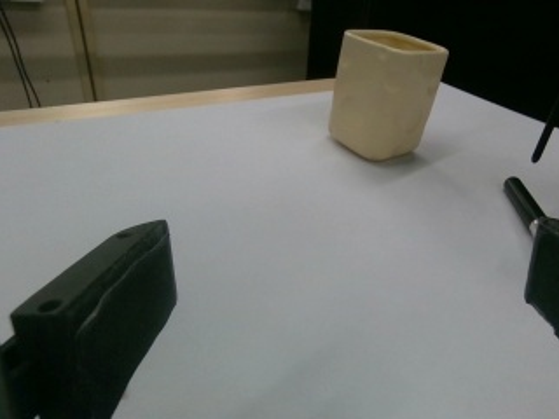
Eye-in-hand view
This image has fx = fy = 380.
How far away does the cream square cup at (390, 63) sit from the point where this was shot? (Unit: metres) 0.322 metres.
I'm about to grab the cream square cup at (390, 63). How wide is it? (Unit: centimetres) 9.7 centimetres.
